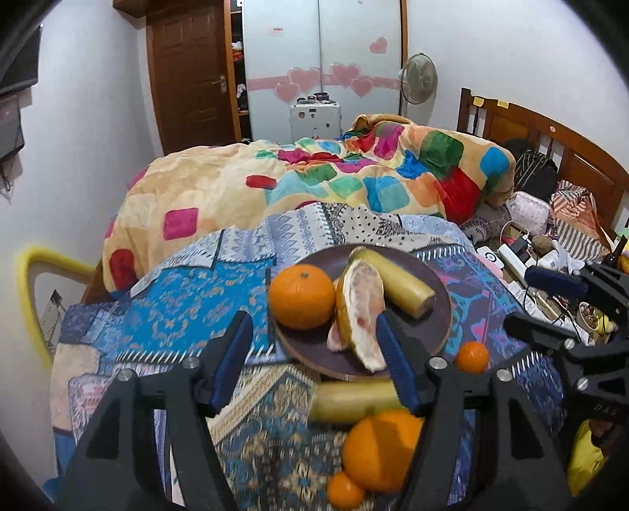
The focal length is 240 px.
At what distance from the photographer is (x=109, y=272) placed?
0.468 metres

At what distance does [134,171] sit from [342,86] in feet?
6.516

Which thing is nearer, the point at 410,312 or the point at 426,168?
the point at 410,312

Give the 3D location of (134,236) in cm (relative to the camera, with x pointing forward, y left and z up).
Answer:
(49.6, 46.8, 4.3)

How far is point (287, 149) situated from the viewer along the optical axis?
95.2 centimetres

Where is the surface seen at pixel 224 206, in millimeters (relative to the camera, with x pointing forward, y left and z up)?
(518, 208, 107)

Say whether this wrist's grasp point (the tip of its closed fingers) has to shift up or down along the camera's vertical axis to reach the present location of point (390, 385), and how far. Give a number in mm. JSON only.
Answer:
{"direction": "down", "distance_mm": 69}

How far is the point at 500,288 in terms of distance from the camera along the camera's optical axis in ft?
0.865

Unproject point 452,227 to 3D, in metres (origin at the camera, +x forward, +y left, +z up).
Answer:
(0.555, -0.355, 0.067)

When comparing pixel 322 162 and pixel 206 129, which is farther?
pixel 206 129

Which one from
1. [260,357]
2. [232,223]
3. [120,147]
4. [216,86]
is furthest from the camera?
[216,86]

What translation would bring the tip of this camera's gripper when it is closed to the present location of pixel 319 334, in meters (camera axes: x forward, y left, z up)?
(0.106, -0.004, -0.048)

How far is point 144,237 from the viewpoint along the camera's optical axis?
50.1cm

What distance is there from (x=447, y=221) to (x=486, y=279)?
33.5 centimetres

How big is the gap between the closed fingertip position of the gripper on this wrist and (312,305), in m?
0.085

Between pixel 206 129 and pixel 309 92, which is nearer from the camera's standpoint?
pixel 309 92

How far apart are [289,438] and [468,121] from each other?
6.106ft

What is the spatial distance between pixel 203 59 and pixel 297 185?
7.717 feet

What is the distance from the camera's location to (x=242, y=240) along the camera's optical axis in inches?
18.74

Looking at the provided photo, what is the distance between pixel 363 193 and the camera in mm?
565

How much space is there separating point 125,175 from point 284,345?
7.018 feet

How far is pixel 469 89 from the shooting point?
1.109 metres

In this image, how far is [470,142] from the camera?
54.6 centimetres

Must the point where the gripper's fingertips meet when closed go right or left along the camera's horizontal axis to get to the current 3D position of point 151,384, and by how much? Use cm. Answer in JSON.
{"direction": "left", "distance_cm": 5.7}

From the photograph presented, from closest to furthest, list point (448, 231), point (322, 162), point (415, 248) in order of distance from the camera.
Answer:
point (415, 248)
point (448, 231)
point (322, 162)

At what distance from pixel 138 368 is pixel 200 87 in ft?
8.618

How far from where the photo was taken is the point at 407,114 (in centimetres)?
189.7
